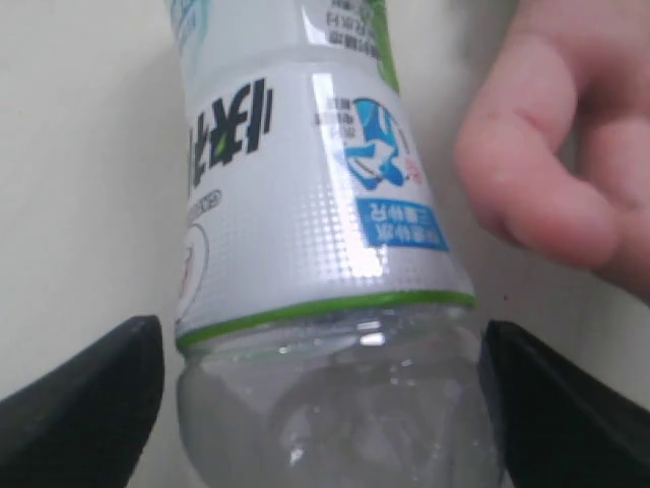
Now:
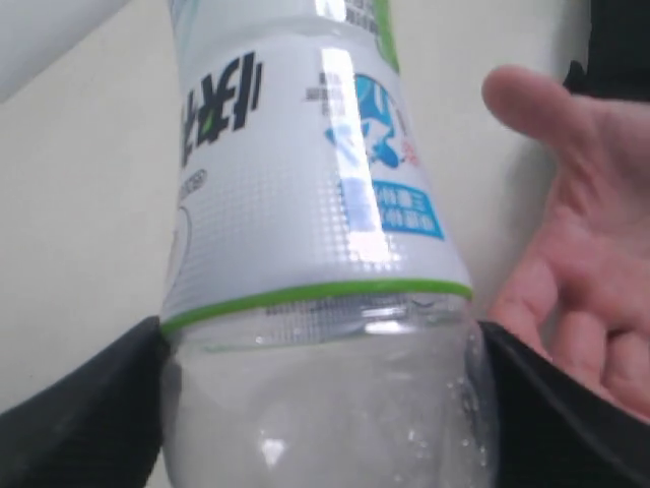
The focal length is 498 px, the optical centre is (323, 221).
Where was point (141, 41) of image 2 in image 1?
out of view
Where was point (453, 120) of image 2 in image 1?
out of view
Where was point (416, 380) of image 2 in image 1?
moved
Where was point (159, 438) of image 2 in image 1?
on the gripper
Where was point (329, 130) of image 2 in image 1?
moved
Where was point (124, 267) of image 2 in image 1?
out of view
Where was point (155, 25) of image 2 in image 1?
out of view
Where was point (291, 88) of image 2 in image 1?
moved
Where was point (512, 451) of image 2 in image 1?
on the gripper
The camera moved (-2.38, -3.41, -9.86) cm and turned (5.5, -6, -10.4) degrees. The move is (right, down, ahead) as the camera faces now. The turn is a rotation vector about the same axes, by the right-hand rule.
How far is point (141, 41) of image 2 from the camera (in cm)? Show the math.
Match in image 1: out of view, so can't triangulate
Depth by eye ≈ 36.7 cm
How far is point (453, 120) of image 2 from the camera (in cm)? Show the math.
Match in image 1: out of view, so can't triangulate
Depth by eye ≈ 32.5 cm
